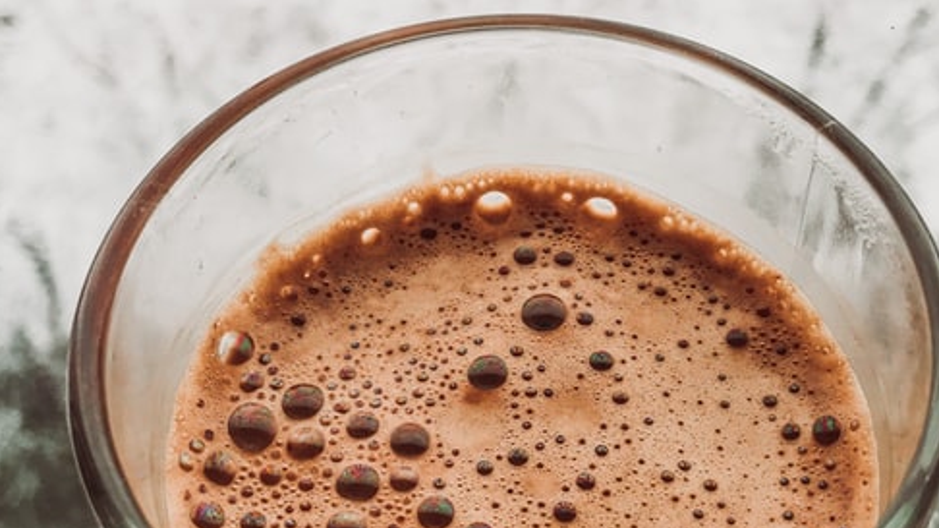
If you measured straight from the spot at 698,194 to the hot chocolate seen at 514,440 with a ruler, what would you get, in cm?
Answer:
4.2 cm.
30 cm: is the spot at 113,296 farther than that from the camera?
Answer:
No.
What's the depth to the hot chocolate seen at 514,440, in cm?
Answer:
26.3 cm.
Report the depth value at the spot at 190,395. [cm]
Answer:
27.2 cm.
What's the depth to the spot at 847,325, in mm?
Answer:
270 mm.
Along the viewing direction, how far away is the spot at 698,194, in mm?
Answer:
288 mm.
